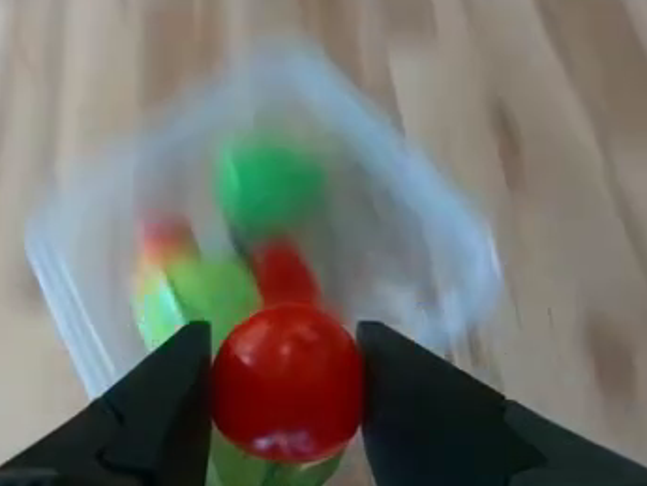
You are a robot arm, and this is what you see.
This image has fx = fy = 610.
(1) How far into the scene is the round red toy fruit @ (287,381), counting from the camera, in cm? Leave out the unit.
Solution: 9.2
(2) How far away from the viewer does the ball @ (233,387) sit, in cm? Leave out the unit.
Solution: 9.4
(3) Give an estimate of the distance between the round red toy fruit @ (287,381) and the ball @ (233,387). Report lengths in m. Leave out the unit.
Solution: 0.009
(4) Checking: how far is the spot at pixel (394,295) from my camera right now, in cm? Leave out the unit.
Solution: 31.1
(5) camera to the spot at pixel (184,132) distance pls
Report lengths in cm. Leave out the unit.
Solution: 38.1
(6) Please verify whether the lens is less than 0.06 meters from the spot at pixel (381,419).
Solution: no
